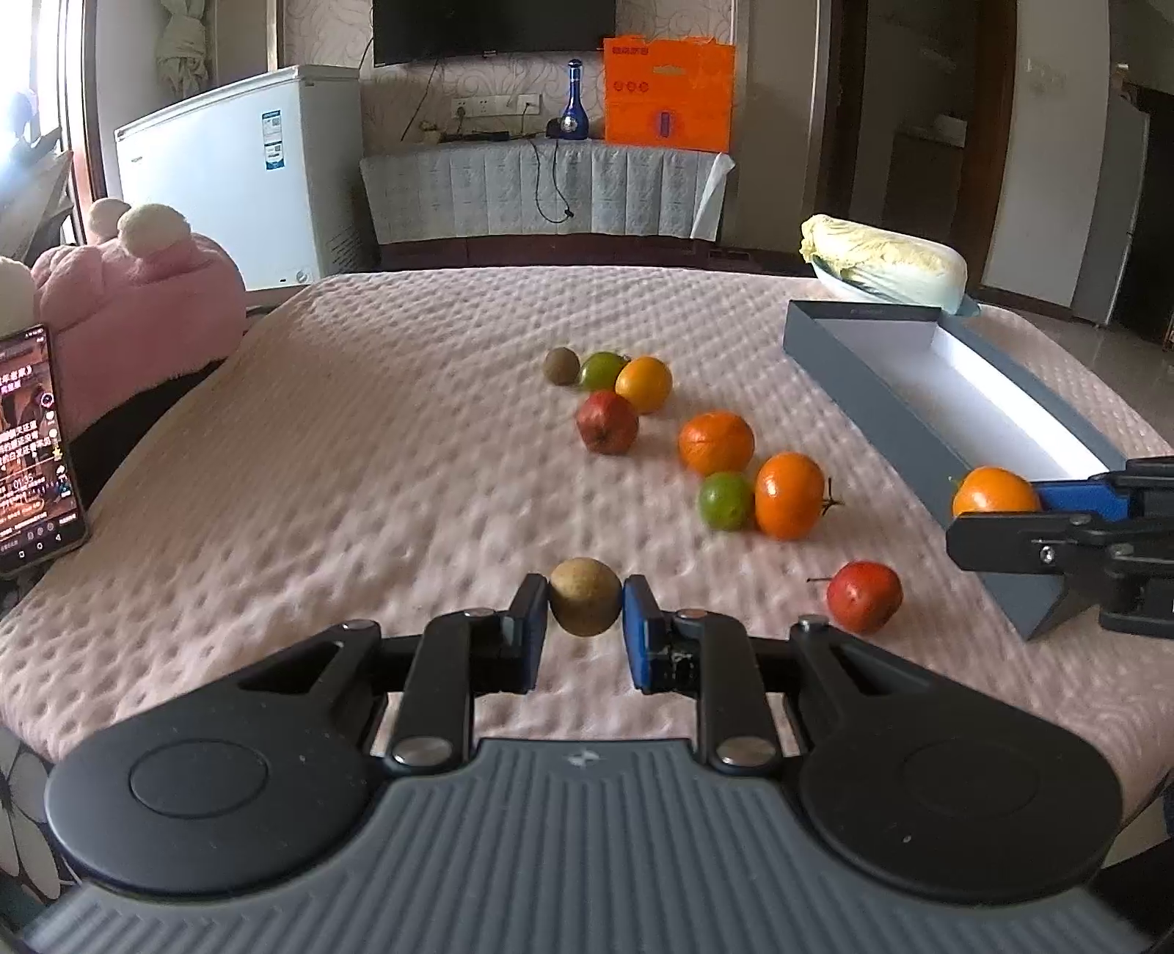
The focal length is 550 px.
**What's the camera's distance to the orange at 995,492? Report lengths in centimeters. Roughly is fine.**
14 centimeters.

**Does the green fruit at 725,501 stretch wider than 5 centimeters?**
No.

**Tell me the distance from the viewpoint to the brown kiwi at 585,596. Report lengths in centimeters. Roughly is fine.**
15 centimeters.

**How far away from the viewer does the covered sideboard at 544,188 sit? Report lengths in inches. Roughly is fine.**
64 inches.

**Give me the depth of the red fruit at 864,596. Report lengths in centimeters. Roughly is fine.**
19 centimeters.

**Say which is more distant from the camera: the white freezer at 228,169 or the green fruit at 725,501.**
The white freezer.

